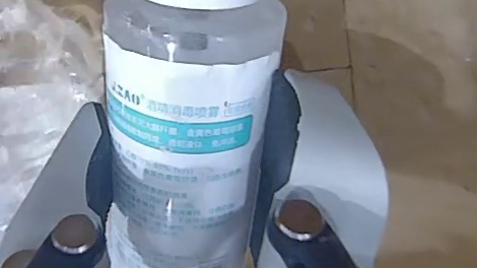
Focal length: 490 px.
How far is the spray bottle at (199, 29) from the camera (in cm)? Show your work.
Real size: about 3.5 cm
Edge pixels: (105, 15), (282, 42)
Size in the image = sqrt((282 - 105)^2 + (42 - 15)^2) = 179 px
Depth = focal length * real size / size in the image = 490 * 3.5 / 179 = 9.6 cm
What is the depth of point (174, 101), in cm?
9.3
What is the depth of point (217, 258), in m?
0.114
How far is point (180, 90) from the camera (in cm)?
9.2
